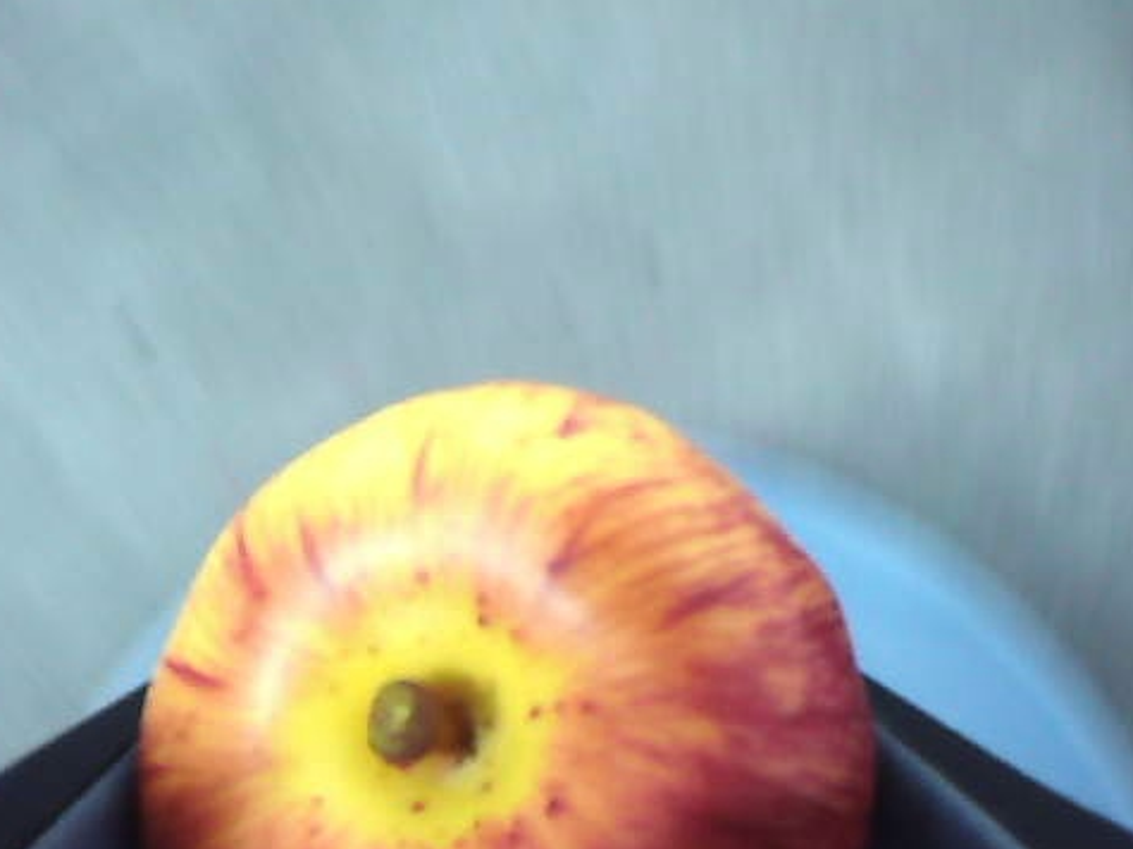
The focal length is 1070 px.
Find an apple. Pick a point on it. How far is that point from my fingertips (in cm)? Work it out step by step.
Where the fingertips would meet: pixel (518, 680), depth ≈ 13.4 cm
Apple: pixel (509, 690), depth ≈ 8.5 cm
Ahead = object depth - fingertip depth = 8.5 - 13.4 = -4.9 cm
Right of the fingertips ≈ -0.1 cm
Down from the fingertips ≈ -0.9 cm
Straight-line distance = √(ahead² + right² + down²) = √((-4.9)² + (-0.1)² + (-0.9)²) = 5.0 cm
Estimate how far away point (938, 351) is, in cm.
24.4
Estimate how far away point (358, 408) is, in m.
0.24
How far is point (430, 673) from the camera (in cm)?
8.6
